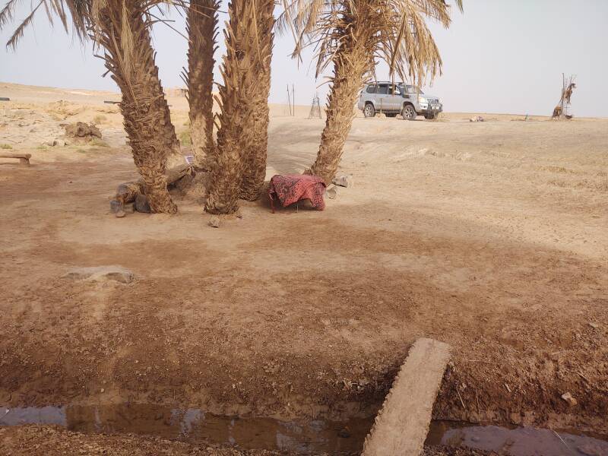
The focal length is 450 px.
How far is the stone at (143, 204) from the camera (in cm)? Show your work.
Edge pixels: (142, 194), (142, 212)
Real size ≈ 31.7 cm
Size in pixels = 212 - 194 = 18 px
Depth = focal length * real size / size in pixels = 450 * 31.7 / 18 = 792.5 cm
